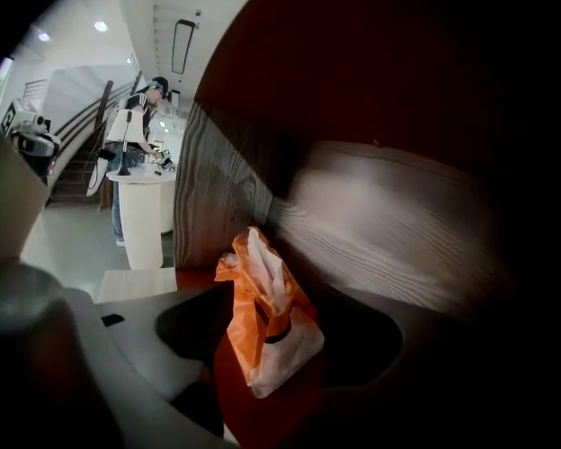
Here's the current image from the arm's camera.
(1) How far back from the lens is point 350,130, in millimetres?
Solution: 98 mm
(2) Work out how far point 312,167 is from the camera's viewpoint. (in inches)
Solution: 6.0 in
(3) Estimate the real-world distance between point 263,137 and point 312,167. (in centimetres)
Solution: 7.5 cm
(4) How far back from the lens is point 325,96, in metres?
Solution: 0.064 m
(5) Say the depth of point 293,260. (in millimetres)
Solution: 174 mm
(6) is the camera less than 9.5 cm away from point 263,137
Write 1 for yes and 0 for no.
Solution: 0
